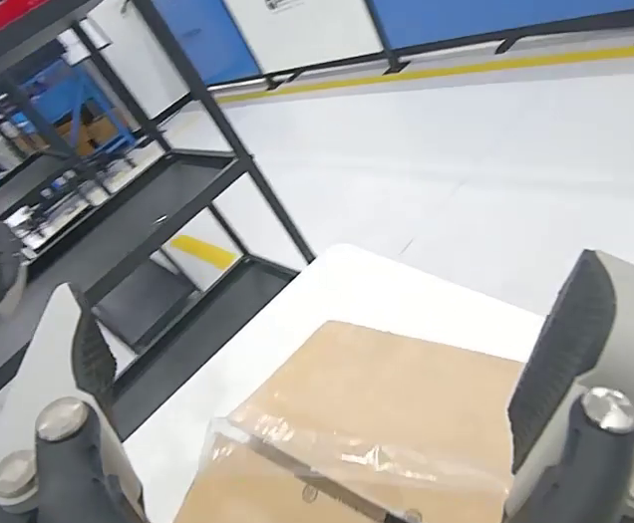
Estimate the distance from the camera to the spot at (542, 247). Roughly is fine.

1321mm

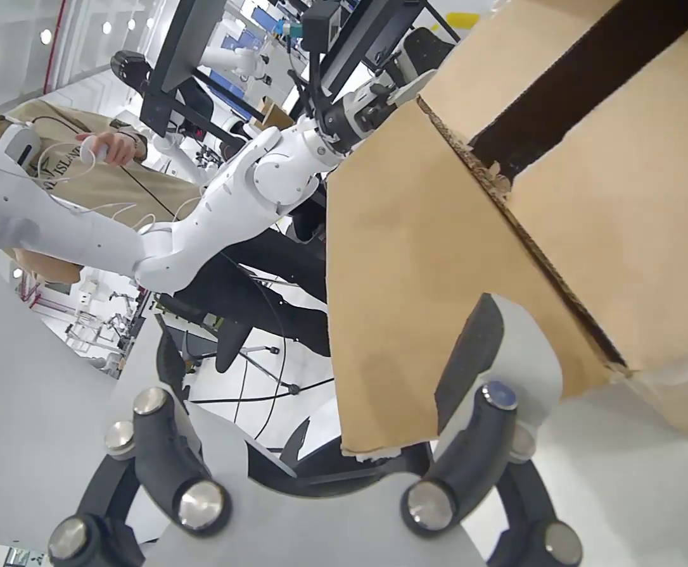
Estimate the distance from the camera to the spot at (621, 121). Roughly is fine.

134mm

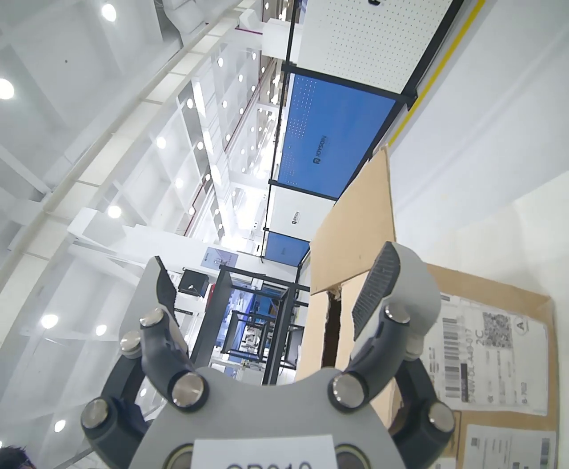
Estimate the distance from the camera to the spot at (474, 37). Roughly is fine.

1123mm

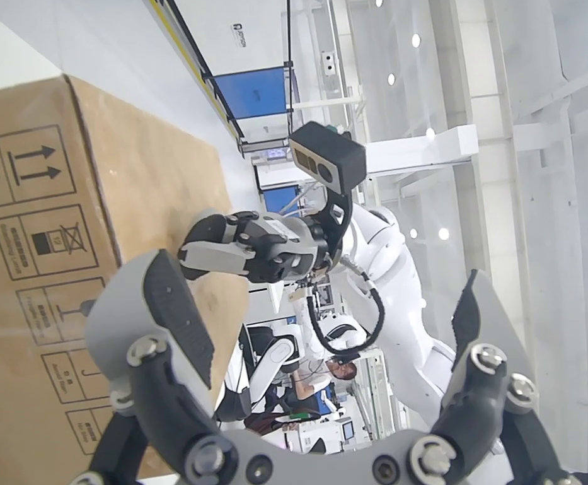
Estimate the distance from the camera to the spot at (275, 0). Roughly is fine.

2784mm

